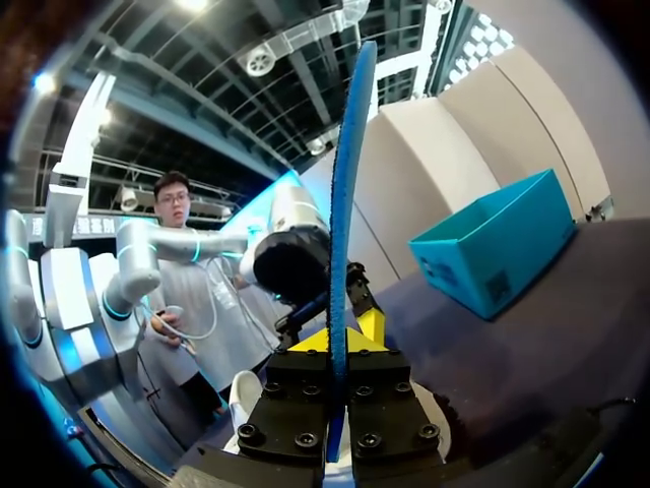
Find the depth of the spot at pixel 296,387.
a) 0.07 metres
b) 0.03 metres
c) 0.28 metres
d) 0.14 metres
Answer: a
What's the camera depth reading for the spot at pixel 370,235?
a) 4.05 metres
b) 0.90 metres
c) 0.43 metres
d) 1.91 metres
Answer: d
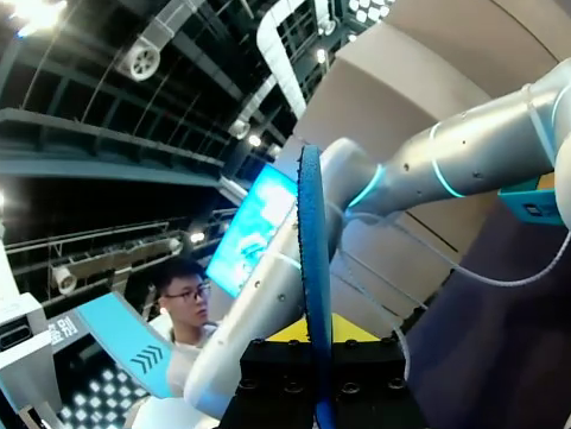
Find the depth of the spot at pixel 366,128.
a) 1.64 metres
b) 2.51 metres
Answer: a
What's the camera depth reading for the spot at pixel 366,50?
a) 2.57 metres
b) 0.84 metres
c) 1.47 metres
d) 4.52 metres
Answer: c
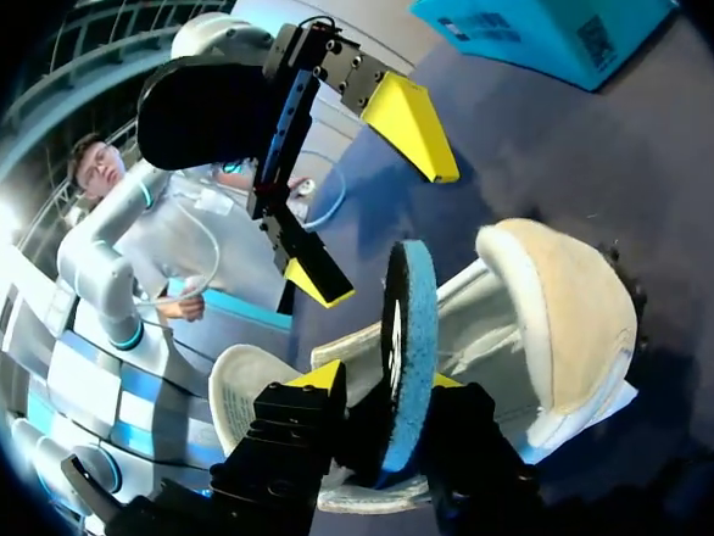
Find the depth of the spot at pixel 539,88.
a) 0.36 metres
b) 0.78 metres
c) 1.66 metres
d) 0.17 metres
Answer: d
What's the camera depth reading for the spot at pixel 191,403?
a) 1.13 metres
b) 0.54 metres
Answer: b
